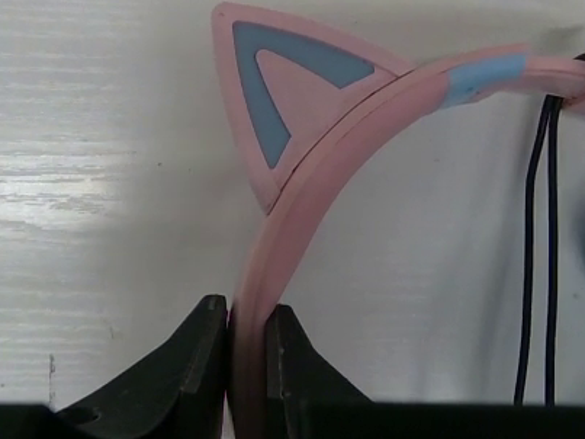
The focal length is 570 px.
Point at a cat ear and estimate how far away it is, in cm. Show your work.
Location: (293, 73)
Edges: (215, 11), (330, 128)
Size in the image = sqrt((330 - 215)^2 + (128 - 11)^2) = 164 px
Real size ≈ 4.0 cm
Depth = focal length * real size / size in the image = 570 * 4.0 / 164 = 13.9 cm
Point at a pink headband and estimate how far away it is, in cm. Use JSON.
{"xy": [336, 119], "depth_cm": 14.1}
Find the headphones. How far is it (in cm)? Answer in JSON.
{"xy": [317, 98], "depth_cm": 14.1}
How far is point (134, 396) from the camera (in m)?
0.09
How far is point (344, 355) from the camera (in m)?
0.19
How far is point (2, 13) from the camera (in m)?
0.16
